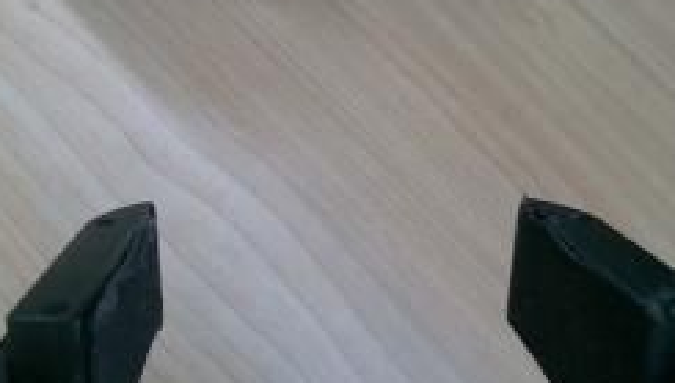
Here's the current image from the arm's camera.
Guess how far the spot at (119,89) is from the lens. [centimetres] 19.2 centimetres
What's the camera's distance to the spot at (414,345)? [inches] 7.5 inches
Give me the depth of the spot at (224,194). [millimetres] 190 millimetres
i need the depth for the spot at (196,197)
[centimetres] 18.6 centimetres
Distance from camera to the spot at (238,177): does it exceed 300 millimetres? No
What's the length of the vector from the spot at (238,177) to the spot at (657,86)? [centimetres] 22.1 centimetres
